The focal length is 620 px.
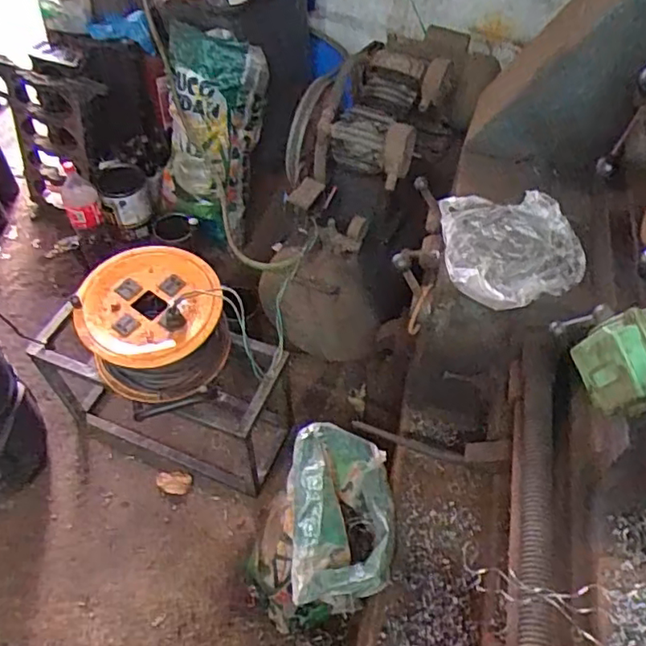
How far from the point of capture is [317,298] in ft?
4.481

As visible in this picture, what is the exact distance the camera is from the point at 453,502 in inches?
43.86

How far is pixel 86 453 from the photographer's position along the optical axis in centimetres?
151.8

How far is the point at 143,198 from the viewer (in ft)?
5.896

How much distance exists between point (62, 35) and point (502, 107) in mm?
1250

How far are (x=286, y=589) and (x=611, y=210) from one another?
0.888m

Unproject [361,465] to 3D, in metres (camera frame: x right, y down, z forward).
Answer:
(0.068, 0.255, 1.103)

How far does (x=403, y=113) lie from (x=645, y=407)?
96.4 centimetres

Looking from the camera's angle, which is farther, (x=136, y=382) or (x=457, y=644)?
(x=136, y=382)

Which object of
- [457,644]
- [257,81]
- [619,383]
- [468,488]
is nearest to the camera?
[619,383]

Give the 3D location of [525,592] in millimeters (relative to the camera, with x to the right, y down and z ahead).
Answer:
(231, 308, 705)

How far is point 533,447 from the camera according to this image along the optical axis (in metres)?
0.902

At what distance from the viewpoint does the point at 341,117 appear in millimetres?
1185

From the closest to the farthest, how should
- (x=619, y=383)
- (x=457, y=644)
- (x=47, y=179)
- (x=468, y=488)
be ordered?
(x=619, y=383) < (x=457, y=644) < (x=468, y=488) < (x=47, y=179)

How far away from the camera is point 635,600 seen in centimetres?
70.4

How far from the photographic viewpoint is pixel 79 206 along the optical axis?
1737 millimetres

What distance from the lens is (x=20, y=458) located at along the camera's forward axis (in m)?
1.377

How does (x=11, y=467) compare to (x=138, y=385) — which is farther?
(x=11, y=467)

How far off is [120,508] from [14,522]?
24.2 cm

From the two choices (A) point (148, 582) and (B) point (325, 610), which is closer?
(B) point (325, 610)

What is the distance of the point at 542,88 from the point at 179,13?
97.2 centimetres

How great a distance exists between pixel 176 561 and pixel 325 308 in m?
0.660

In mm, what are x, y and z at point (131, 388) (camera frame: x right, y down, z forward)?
(-386, 132, 1246)
